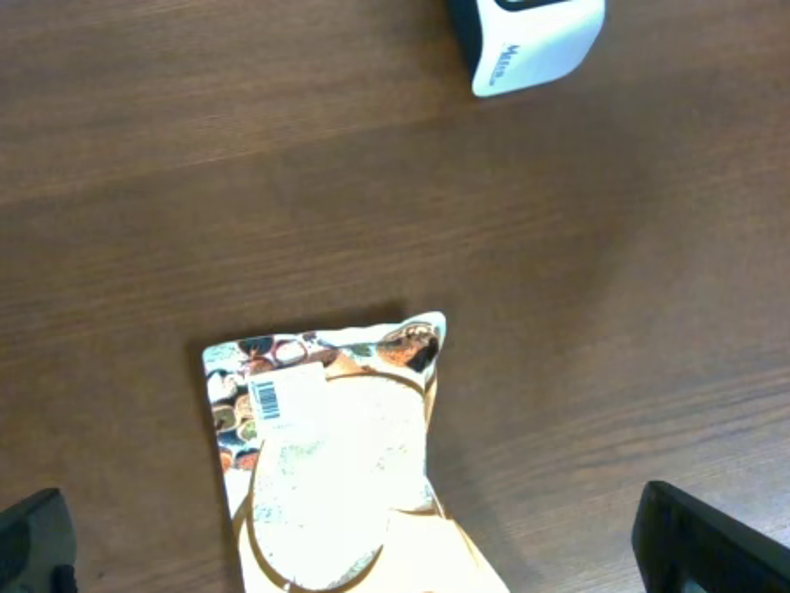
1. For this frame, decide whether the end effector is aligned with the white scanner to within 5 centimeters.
no
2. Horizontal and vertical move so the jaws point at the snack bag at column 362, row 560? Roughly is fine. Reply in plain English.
For a straight-on approach to the snack bag, shift the end effector 0 centimeters right and 21 centimeters down.
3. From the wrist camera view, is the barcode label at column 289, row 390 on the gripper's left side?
yes
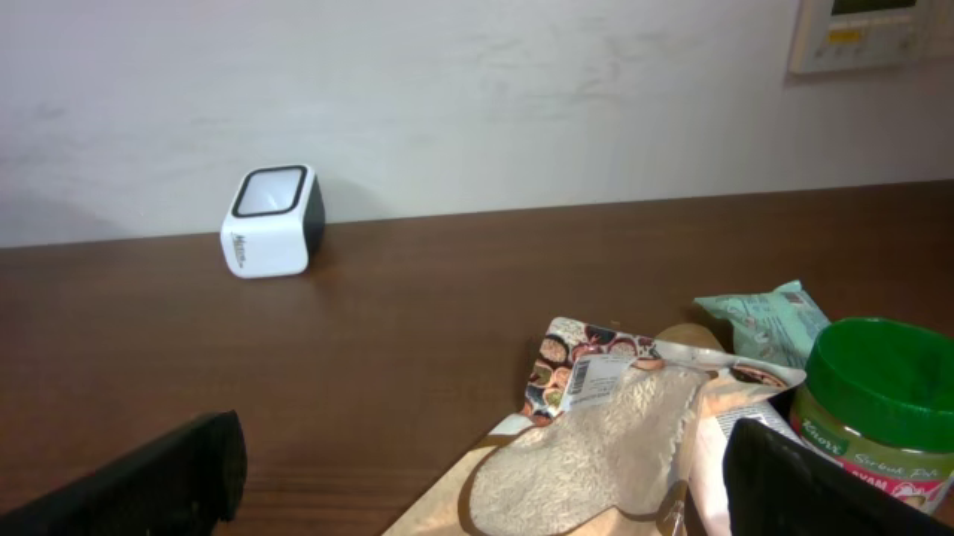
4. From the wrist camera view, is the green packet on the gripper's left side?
no
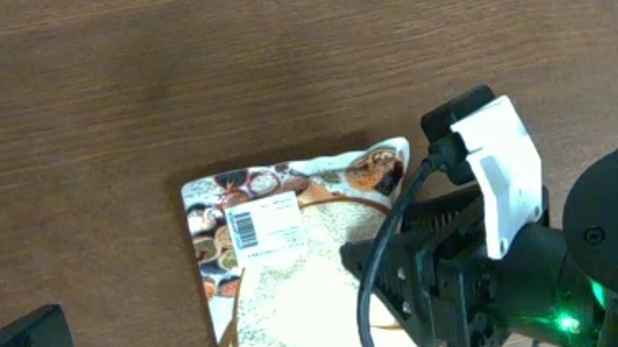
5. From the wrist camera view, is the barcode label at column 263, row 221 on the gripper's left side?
yes
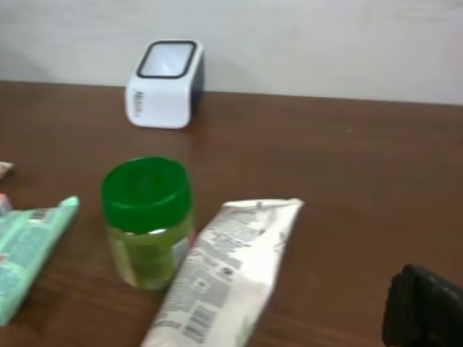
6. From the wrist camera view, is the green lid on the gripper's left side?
yes
